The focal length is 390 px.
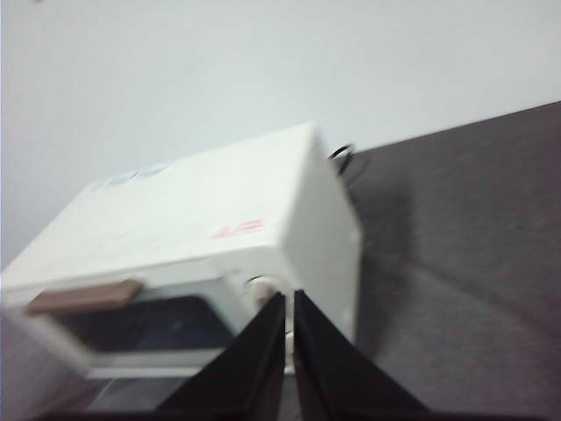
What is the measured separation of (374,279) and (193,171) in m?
0.262

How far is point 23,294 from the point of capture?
411 mm

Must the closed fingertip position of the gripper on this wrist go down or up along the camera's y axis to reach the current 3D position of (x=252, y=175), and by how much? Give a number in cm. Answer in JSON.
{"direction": "up", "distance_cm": 6.3}

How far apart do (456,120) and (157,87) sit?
0.559 m

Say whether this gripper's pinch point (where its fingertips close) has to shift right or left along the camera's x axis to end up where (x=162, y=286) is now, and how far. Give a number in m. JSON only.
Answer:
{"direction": "left", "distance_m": 0.113}

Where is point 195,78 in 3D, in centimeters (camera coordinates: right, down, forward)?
(-17.1, -24.5, 74.1)

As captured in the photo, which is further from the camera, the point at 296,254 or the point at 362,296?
the point at 362,296

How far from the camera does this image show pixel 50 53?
0.755 m

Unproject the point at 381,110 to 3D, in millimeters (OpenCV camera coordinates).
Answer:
(171, -179, 720)

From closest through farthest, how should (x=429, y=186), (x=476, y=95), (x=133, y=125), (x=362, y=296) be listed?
1. (x=362, y=296)
2. (x=429, y=186)
3. (x=476, y=95)
4. (x=133, y=125)

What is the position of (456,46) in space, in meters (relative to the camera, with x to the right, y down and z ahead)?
(0.268, -0.259, 0.631)

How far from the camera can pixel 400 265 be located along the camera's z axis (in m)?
0.507

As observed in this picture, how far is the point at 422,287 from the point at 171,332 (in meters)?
0.288

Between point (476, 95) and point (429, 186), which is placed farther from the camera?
point (476, 95)

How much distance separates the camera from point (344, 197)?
49.4cm

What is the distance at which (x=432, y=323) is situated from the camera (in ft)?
1.390

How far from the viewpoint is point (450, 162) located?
63.7cm

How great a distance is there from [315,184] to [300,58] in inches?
14.75

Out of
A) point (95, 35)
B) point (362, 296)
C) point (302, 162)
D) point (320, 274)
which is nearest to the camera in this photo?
point (320, 274)

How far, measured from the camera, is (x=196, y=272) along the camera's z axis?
0.333 m

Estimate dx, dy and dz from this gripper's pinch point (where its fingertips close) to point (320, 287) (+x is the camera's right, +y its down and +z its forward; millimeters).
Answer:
(28, 40, 229)

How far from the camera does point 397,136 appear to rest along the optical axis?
2.445 ft

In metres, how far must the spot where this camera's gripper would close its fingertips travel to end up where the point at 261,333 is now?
0.031

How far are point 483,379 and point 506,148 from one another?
0.388 meters

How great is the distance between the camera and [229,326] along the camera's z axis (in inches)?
14.99

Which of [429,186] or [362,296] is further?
[429,186]

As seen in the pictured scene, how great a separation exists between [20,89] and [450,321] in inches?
35.57
